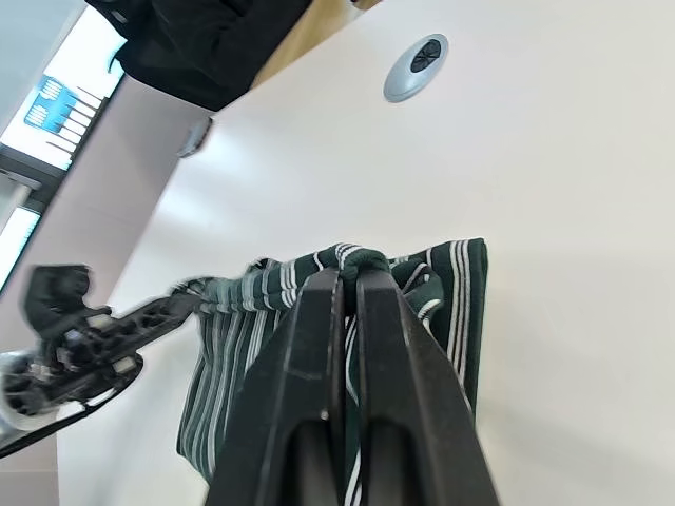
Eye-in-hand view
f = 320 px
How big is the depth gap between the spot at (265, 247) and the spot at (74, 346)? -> Approximately 72 millimeters
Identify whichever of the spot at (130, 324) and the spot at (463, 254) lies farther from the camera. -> The spot at (130, 324)
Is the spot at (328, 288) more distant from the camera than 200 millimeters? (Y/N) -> N
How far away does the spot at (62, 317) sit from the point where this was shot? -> Approximately 239 millimeters
